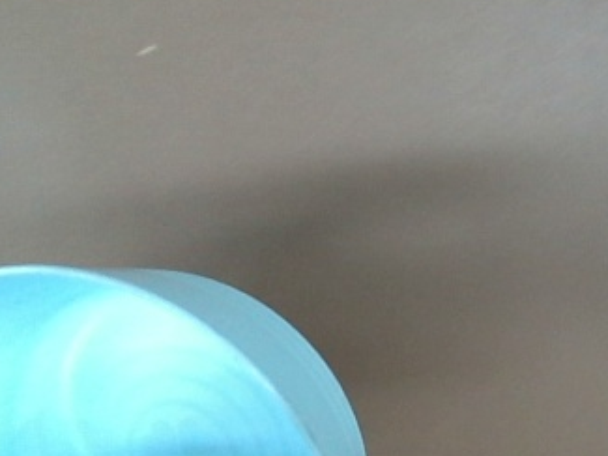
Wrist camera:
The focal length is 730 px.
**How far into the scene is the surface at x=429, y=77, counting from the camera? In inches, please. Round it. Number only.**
15

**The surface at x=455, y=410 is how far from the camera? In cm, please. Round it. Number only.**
40

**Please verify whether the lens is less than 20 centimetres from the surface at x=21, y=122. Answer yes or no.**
no

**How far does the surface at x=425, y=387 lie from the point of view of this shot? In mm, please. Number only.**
399

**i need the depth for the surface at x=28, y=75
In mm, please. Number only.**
426

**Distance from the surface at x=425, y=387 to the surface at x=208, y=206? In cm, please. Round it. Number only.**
16

